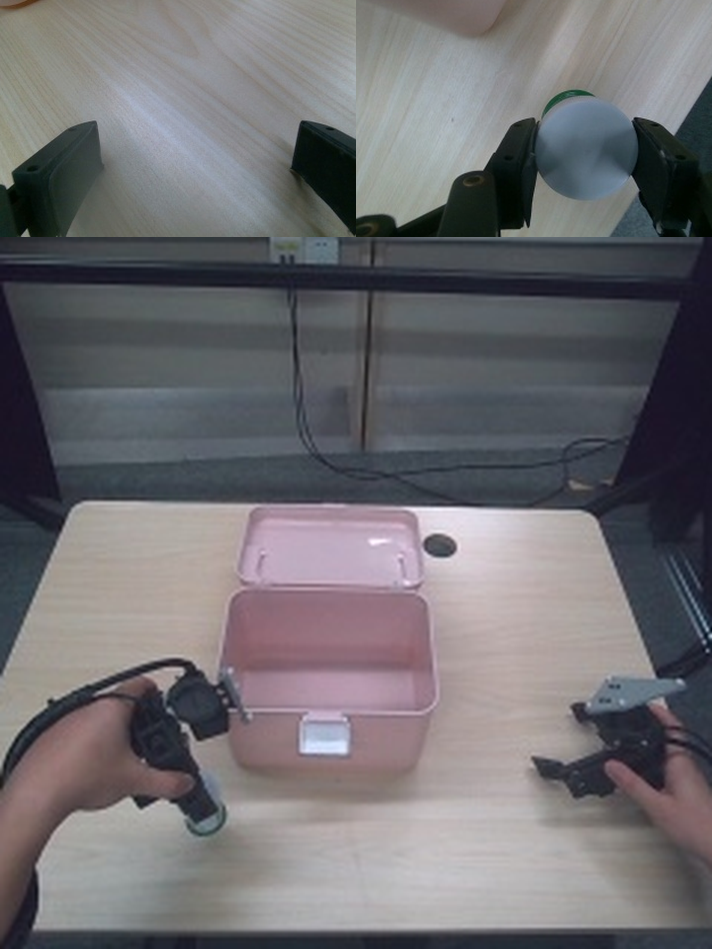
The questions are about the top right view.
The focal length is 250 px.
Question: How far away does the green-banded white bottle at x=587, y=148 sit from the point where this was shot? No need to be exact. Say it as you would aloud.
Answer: nine centimetres

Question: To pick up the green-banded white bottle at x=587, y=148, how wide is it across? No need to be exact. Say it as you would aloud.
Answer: four centimetres

